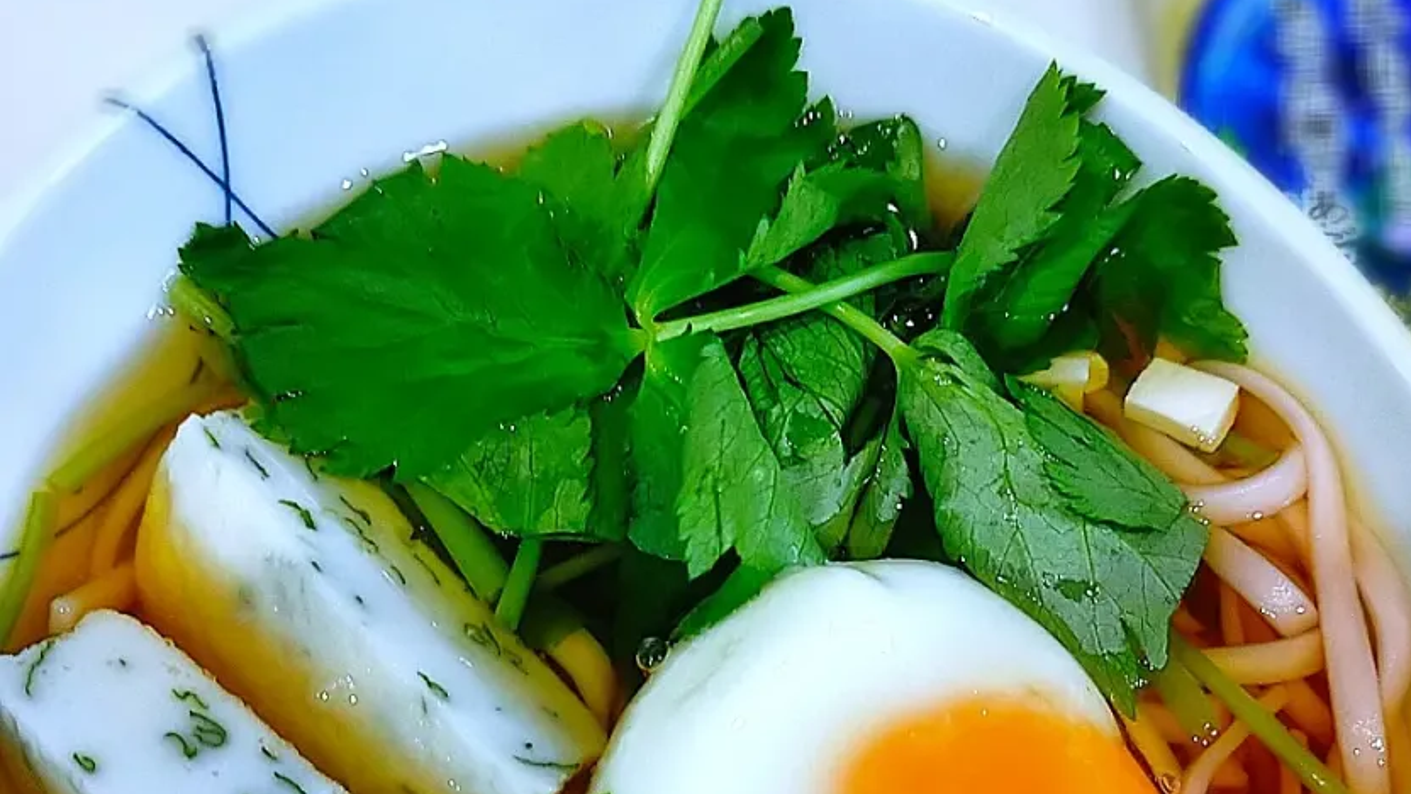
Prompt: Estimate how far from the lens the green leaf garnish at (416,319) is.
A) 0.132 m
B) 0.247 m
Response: B

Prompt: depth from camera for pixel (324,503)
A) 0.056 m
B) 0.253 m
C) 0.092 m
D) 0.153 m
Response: B

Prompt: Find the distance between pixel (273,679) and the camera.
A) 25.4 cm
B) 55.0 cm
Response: A

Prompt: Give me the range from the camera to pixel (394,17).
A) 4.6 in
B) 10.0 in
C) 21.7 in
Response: B

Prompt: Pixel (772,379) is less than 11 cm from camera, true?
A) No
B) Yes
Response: A

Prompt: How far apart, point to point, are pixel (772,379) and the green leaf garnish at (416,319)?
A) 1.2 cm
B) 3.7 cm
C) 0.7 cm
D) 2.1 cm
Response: B

